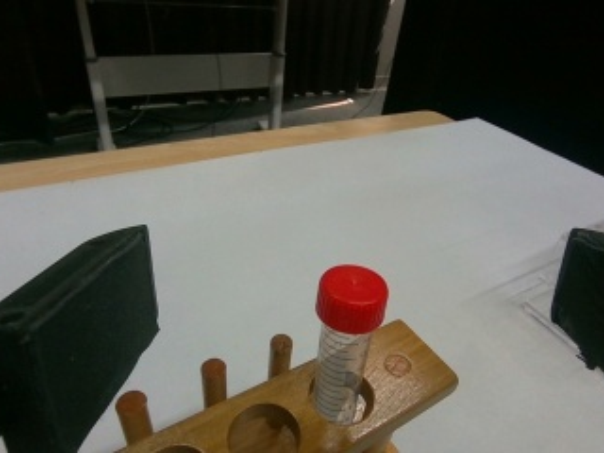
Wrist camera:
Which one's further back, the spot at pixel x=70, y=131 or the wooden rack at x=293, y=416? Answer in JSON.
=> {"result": "spot at pixel x=70, y=131"}
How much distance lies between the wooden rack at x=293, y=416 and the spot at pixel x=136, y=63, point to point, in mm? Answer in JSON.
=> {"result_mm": 1736}
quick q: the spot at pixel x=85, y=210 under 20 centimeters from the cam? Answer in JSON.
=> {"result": false}
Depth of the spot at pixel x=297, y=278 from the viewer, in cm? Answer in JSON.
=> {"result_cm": 31.7}
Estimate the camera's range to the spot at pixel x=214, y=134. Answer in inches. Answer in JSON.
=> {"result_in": 77.0}
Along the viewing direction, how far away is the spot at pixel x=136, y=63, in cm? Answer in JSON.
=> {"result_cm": 159.6}
